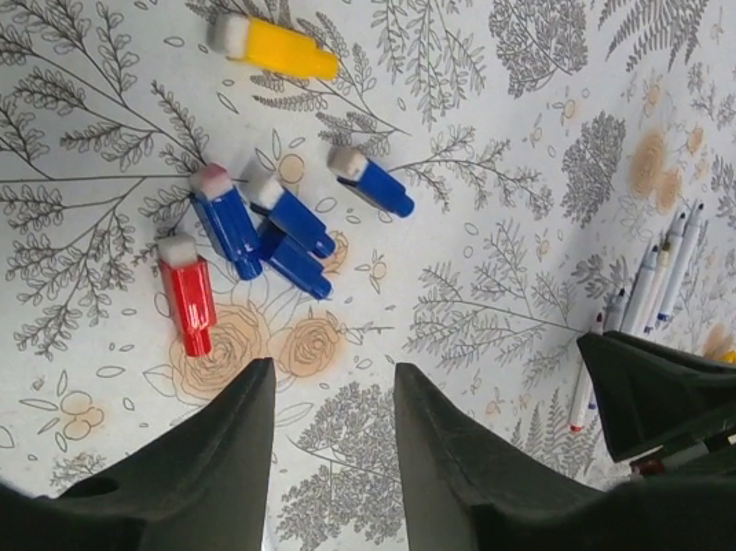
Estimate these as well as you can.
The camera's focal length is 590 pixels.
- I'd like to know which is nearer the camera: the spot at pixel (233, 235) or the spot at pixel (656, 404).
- Pretty sure it's the spot at pixel (233, 235).
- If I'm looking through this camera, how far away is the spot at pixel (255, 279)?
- 8.5 inches, roughly.
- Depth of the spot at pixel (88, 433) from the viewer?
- Close to 7.6 inches.
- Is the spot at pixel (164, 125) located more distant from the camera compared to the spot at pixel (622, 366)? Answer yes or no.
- No
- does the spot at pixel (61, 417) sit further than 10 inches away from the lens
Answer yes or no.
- No
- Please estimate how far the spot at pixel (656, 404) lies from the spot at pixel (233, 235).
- I'd say 10.3 inches.
